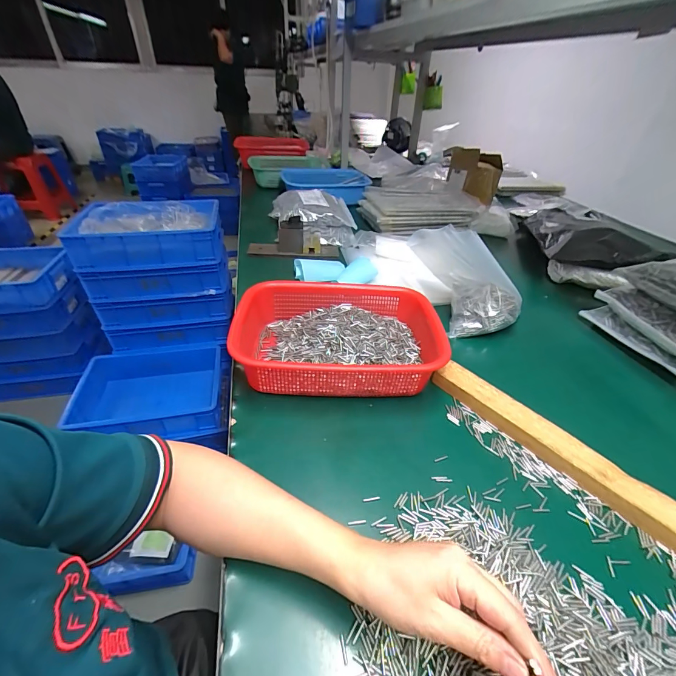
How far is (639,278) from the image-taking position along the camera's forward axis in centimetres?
55.8

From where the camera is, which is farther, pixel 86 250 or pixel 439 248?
pixel 86 250

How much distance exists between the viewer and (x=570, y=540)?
0.332 metres

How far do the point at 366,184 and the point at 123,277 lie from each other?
31.29 inches

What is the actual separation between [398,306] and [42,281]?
1.233 meters

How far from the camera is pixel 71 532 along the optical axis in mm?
227

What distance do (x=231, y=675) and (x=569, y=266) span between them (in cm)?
85.7

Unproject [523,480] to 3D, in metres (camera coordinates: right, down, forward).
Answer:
(0.207, 0.159, 0.382)

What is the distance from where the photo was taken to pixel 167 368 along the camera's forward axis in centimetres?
121.0

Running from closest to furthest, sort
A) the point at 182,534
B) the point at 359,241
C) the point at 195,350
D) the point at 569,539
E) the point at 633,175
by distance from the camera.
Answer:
the point at 182,534, the point at 569,539, the point at 359,241, the point at 195,350, the point at 633,175

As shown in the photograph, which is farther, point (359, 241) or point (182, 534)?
point (359, 241)

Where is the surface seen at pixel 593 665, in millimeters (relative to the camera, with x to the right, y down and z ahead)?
(187, 241, 252)

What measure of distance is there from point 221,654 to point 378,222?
0.866m

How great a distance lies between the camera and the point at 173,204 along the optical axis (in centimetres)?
112.4

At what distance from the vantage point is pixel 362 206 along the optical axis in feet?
3.388

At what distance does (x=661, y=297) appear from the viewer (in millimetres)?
530

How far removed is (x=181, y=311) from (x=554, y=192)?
4.484 feet

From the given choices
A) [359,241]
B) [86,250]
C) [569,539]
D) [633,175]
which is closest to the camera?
[569,539]

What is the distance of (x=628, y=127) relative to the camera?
136.8 centimetres

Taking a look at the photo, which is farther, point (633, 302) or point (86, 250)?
point (86, 250)

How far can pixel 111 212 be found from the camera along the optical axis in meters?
1.101

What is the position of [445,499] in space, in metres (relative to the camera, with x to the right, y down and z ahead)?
(0.113, 0.169, 0.359)

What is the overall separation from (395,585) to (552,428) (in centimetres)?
29.7
